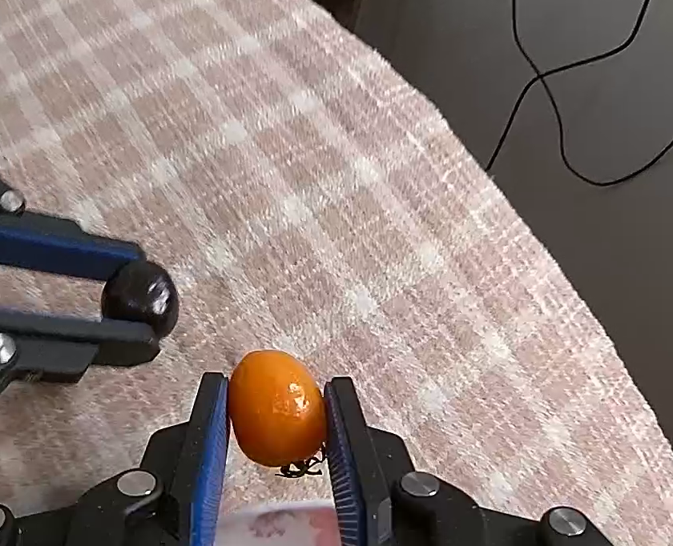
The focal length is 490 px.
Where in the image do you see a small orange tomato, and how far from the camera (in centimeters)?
(276, 407), 10.7 centimeters

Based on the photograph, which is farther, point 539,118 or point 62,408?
point 539,118

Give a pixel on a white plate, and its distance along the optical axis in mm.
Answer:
(284, 521), 135 mm

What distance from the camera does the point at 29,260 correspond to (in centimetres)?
12.8

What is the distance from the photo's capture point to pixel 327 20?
0.830 feet

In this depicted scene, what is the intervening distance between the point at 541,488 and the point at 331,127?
19.0cm

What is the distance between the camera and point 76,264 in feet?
0.446

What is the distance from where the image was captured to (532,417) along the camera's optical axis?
196 millimetres

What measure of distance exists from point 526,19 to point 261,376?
1.458ft

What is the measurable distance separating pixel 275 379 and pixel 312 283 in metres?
0.089

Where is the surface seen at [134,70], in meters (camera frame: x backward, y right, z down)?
(-0.218, -0.099, -0.103)

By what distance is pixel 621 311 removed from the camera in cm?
51.7

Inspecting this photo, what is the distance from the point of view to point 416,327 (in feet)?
0.656

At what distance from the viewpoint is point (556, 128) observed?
46.0 cm

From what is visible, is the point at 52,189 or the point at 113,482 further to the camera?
the point at 52,189

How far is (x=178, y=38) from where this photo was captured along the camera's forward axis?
23.1 cm

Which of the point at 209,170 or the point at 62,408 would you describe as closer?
the point at 62,408

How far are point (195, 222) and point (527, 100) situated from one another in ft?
1.324

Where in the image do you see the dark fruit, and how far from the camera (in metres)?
(139, 299), 0.133 metres

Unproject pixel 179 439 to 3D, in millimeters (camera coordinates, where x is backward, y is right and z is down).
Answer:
(-92, -31, 34)
